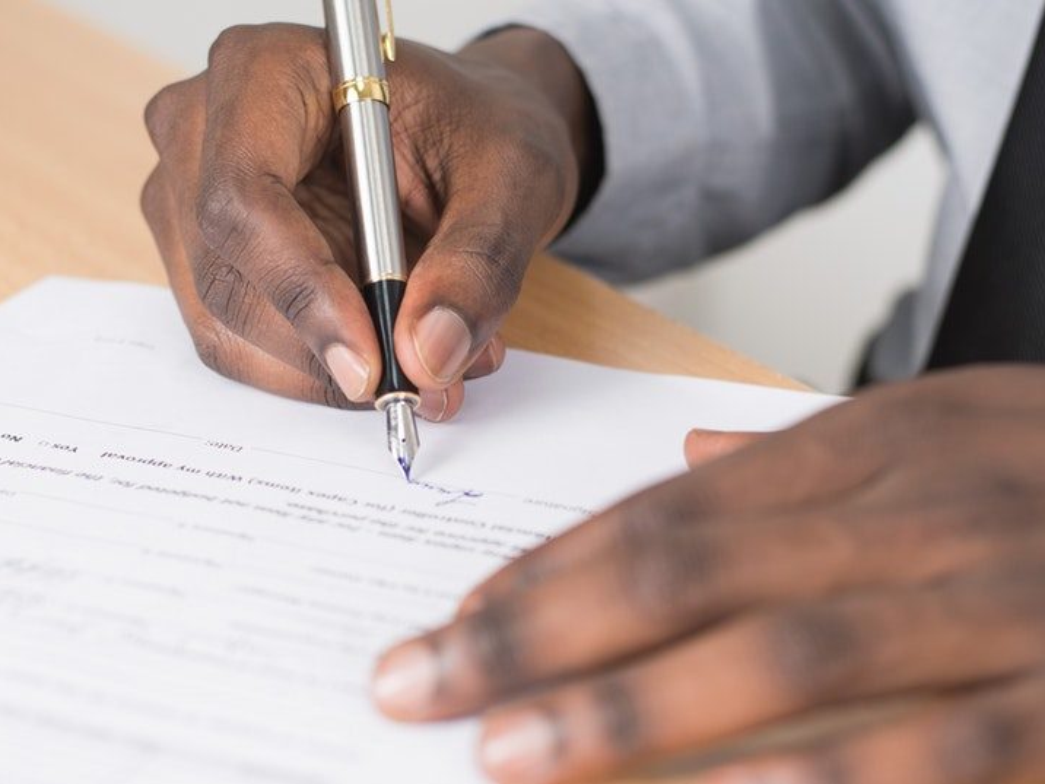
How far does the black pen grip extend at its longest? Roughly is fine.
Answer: Based on the photo, the length of the black pen grip is estimated at 2 centimetres.
